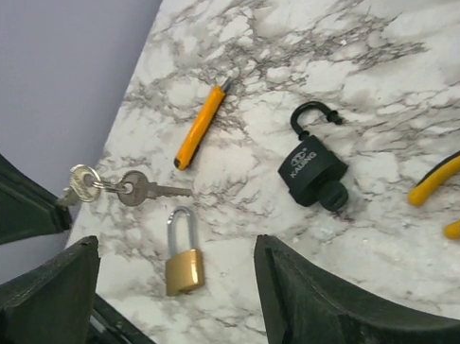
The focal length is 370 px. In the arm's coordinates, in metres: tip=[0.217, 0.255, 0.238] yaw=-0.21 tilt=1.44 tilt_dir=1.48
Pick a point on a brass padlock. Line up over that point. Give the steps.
Brass padlock: at (185, 269)
Where the gripper would land: (383, 322)
Offset right in the image ~ -0.203 m
Offset up in the image ~ 0.090 m
Image right, in the arm's axes = (cos(yaw), sin(yaw)) = (cos(-0.21), sin(-0.21)) = (0.978, -0.208)
Image up, in the arm's axes = (-sin(yaw), cos(yaw)) = (0.208, 0.978)
Move = offset right * image right + offset up * image up = -0.203 * (0.978, -0.208) + 0.090 * (0.208, 0.978) = (-0.180, 0.130) m
Goal = tip + move = (0.217, 0.255) + (-0.180, 0.130) = (0.037, 0.385) m
Distance to move = sqrt((-0.180)**2 + 0.130**2) = 0.222 m
Already lined up (within 0.02 m)? 0.222 >= 0.02, so no
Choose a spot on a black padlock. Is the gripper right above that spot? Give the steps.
Black padlock: at (313, 171)
Where the gripper would land: (383, 322)
Offset right in the image ~ -0.016 m
Offset up in the image ~ 0.134 m
Image right, in the arm's axes = (cos(yaw), sin(yaw)) = (cos(-0.21), sin(-0.21)) = (0.978, -0.208)
Image up, in the arm's axes = (-sin(yaw), cos(yaw)) = (0.208, 0.978)
Move = offset right * image right + offset up * image up = -0.016 * (0.978, -0.208) + 0.134 * (0.208, 0.978) = (0.012, 0.134) m
Goal = tip + move = (0.217, 0.255) + (0.012, 0.134) = (0.229, 0.389) m
Distance to move = sqrt(0.012**2 + 0.134**2) = 0.135 m
Lined up (within 0.02 m)? 0.135 >= 0.02, so no
